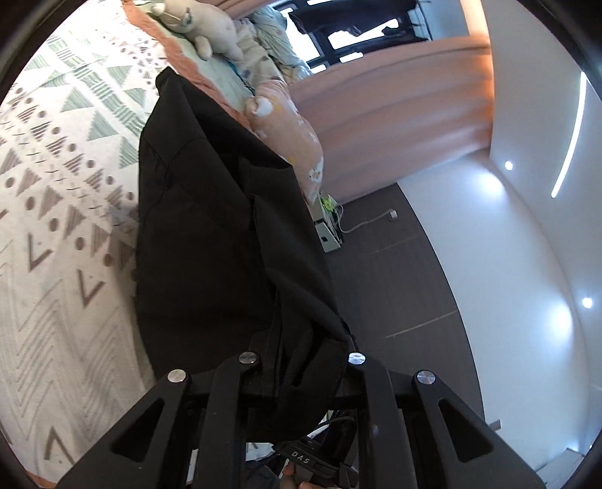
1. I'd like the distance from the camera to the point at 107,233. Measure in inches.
8.7
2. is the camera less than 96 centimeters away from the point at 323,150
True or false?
False
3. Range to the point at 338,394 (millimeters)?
66
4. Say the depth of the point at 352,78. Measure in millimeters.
1153
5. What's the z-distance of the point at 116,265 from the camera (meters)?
0.225
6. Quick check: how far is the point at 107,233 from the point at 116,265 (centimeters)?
4.4
